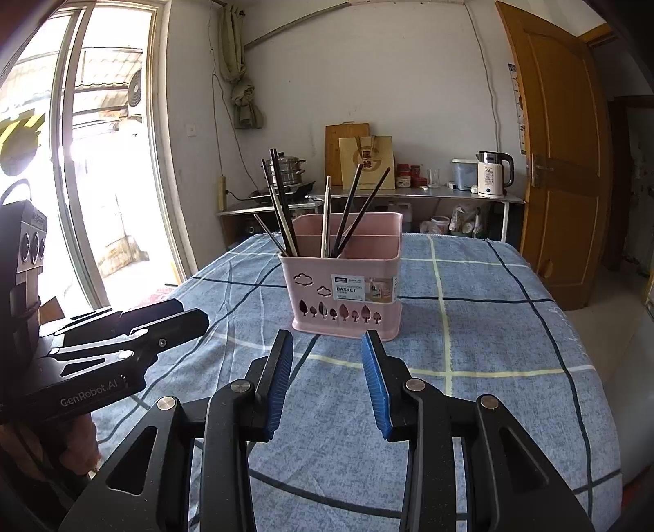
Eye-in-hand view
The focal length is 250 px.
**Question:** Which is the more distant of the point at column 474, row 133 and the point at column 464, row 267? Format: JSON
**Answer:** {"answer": "point at column 474, row 133"}

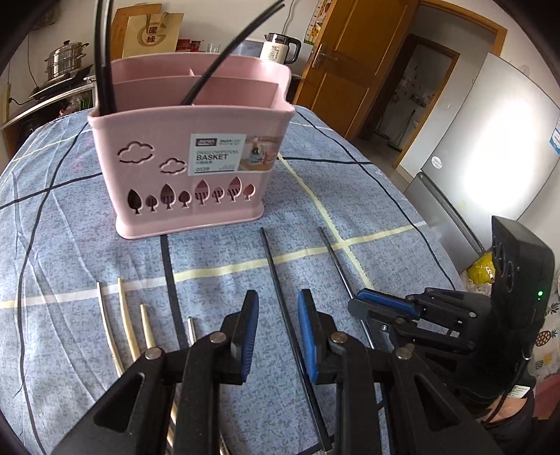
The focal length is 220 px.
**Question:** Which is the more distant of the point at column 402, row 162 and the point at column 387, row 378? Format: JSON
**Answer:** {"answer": "point at column 402, row 162"}

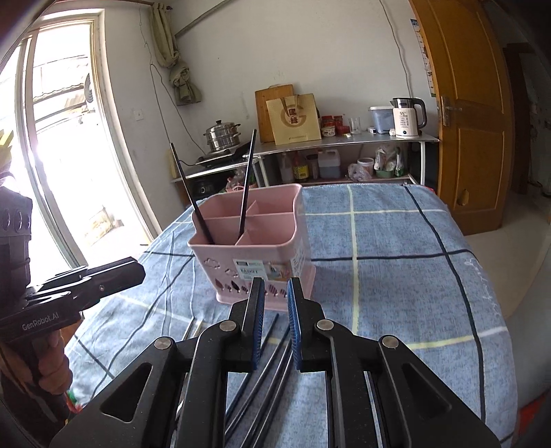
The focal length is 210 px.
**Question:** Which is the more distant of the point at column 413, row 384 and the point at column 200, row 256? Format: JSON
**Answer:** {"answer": "point at column 200, row 256"}

